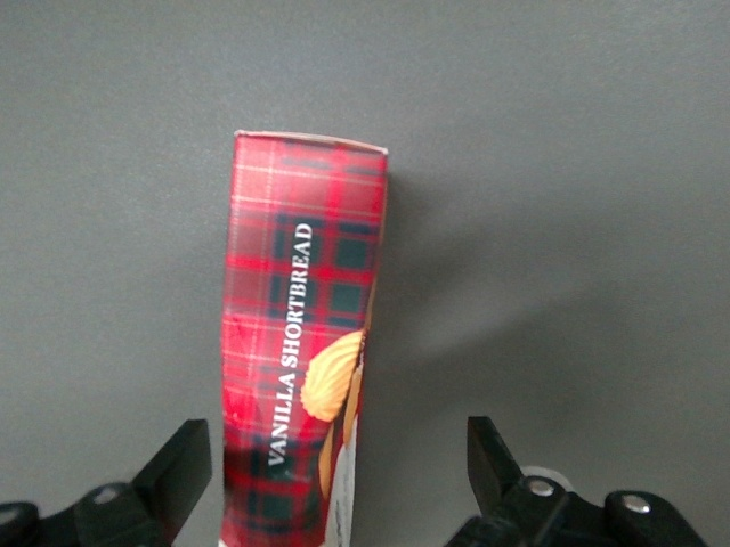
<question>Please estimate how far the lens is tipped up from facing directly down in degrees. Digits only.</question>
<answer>8</answer>
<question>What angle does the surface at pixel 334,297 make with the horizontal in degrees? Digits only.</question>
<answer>14</answer>
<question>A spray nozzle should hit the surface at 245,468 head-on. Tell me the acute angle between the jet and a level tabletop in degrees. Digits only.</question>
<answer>83</answer>
